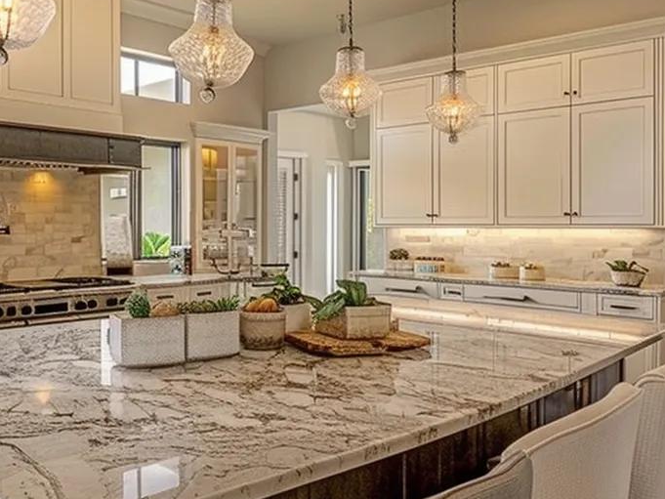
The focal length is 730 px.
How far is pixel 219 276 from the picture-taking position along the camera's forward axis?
19.4 ft

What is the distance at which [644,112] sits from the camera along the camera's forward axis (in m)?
5.34

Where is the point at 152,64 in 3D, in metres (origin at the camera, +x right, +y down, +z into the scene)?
(-1.62, -1.65, 6.28)

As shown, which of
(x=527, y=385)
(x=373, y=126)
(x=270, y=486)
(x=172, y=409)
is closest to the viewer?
(x=270, y=486)

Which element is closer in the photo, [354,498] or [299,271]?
[354,498]

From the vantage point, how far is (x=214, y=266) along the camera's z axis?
6.38 meters

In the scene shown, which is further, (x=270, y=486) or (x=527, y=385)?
(x=527, y=385)

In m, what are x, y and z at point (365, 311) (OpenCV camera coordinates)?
(0.09, 0.20, 2.47)

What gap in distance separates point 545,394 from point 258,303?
90 cm

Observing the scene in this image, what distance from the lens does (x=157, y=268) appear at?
6.14 metres

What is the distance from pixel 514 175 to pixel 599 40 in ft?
3.60

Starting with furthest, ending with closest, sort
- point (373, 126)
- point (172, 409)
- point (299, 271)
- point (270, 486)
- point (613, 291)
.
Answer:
1. point (299, 271)
2. point (373, 126)
3. point (613, 291)
4. point (172, 409)
5. point (270, 486)

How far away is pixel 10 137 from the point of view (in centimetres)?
431

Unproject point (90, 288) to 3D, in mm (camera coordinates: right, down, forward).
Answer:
(-1633, 265, 4687)

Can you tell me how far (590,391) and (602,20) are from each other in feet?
12.6

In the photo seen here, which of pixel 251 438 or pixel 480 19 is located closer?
pixel 251 438

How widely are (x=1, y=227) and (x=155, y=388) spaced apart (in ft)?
11.8

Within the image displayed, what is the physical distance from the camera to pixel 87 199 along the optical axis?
542cm

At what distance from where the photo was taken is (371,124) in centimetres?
665

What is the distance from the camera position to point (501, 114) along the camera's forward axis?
232 inches

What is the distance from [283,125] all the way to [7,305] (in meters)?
4.78

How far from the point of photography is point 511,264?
244 inches

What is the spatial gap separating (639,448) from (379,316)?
0.81m
